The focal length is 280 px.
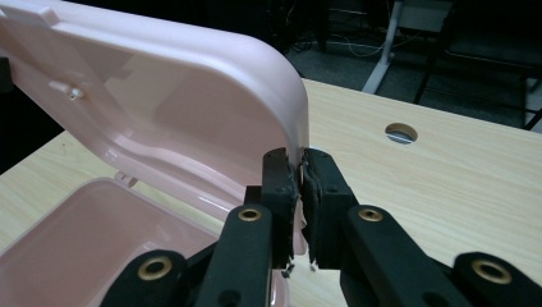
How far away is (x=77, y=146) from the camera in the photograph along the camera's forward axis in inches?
18.89

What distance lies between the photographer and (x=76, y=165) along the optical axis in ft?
1.48

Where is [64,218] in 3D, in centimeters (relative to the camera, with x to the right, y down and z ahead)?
(-18.6, 5.9, 24.9)

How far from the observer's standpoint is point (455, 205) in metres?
0.36

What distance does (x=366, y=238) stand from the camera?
60mm

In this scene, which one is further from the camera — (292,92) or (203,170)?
(203,170)

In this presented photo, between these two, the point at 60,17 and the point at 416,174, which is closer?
the point at 60,17

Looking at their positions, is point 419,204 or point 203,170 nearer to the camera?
point 203,170

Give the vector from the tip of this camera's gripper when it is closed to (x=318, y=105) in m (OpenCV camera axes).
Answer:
(0.080, -0.094, 0.398)

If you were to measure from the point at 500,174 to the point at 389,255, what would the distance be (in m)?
0.44

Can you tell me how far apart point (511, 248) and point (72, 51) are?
1.498 ft

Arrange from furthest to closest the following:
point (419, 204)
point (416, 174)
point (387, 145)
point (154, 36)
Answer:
1. point (387, 145)
2. point (416, 174)
3. point (419, 204)
4. point (154, 36)

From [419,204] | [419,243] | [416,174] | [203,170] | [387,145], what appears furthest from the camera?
[387,145]

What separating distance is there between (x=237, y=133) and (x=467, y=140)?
1.397 feet

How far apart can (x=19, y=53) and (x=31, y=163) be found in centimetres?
37.8

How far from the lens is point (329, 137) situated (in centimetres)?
45.4

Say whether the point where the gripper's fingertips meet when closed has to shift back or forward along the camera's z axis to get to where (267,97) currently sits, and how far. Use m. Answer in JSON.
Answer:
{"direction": "back", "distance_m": 0.028}

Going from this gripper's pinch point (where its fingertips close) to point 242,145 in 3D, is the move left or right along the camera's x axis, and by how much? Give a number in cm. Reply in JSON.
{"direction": "left", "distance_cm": 2.6}

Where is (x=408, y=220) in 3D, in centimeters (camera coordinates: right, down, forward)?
(17.3, 8.5, 34.8)

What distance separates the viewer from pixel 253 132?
142mm

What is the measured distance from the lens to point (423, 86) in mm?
1207

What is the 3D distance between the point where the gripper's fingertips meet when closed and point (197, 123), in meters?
0.09

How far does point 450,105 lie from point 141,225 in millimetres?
1587

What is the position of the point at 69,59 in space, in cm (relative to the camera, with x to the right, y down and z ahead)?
(-12.7, -5.9, 17.4)

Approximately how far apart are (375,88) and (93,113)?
1.52m

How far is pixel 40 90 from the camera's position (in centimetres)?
19.6

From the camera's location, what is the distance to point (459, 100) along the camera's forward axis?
144.8 centimetres
